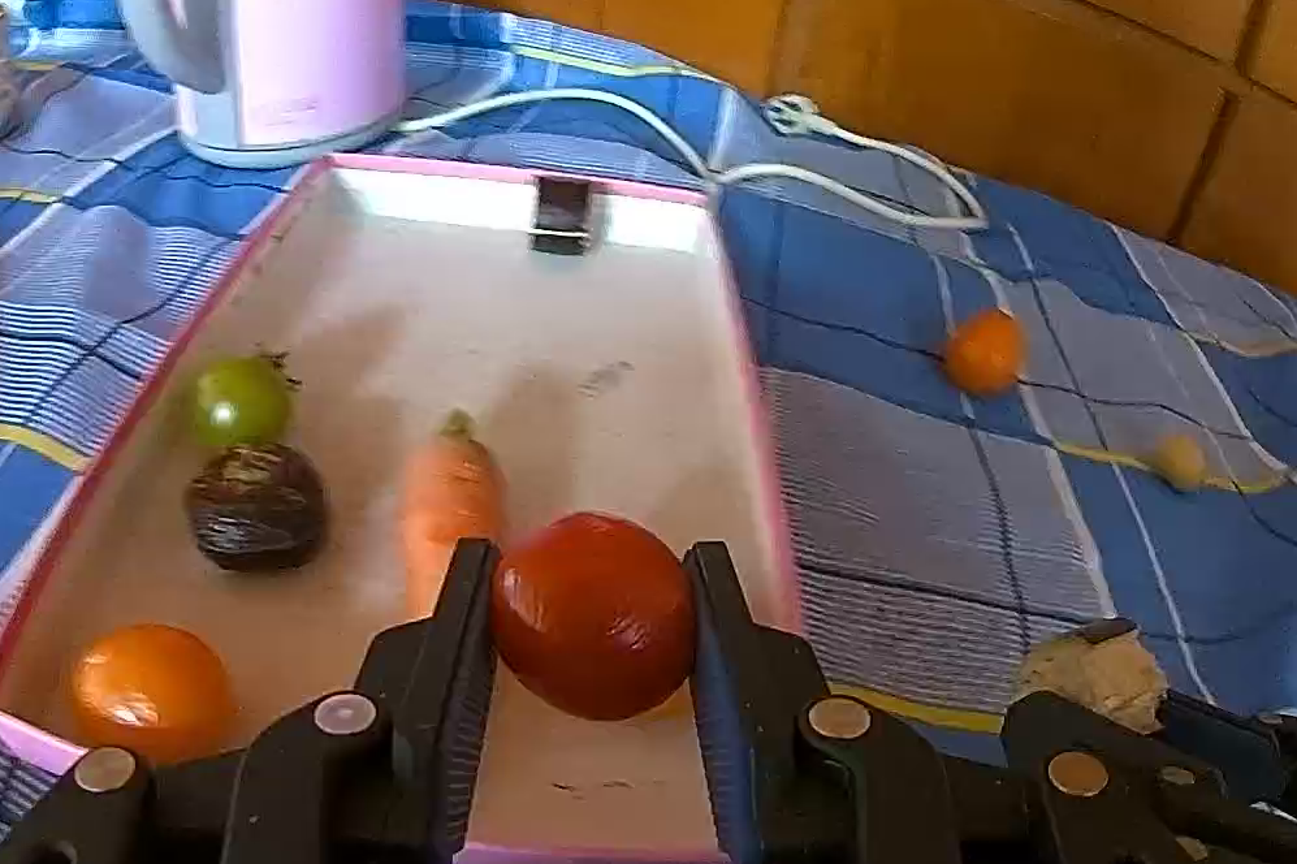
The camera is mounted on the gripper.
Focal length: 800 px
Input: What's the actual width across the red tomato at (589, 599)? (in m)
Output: 0.027 meters
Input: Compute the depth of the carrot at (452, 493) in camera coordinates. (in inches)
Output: 7.9 inches
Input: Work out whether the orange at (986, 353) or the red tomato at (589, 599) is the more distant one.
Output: the orange
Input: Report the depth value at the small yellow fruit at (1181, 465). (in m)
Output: 0.289 meters
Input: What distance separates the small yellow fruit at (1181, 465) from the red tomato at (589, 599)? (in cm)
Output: 33.2 centimeters
